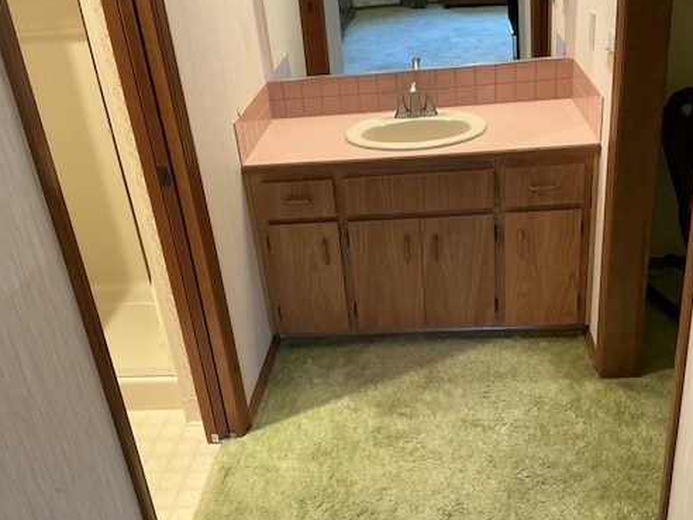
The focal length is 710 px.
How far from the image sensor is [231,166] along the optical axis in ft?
8.05

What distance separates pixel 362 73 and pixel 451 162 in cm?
65

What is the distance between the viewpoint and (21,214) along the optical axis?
1.13m

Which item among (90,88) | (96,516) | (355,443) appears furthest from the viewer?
(90,88)

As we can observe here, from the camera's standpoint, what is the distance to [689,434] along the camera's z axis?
1561 millimetres

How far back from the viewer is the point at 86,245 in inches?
122

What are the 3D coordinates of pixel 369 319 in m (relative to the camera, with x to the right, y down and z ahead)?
(0.09, 0.23, 2.82)

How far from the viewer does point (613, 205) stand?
224cm

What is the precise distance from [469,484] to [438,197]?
39.0 inches

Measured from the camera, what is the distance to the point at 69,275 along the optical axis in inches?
49.5

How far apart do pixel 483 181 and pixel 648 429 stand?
0.98 m

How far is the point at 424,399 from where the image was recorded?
2.51m

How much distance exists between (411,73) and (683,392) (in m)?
1.72

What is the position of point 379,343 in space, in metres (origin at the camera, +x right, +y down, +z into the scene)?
(0.13, 0.33, 2.86)

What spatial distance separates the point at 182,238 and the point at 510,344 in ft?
4.40

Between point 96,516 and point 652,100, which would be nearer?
point 96,516

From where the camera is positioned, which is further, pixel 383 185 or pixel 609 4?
pixel 383 185

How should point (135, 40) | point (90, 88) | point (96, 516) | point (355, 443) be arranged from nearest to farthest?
point (96, 516) < point (135, 40) < point (355, 443) < point (90, 88)

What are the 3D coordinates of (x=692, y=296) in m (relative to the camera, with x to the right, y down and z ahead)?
(0.72, 0.08, 1.48)

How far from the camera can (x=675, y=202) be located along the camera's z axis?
122 inches

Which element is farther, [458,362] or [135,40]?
[458,362]

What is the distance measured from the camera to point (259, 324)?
271cm

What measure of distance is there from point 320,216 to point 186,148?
0.71m
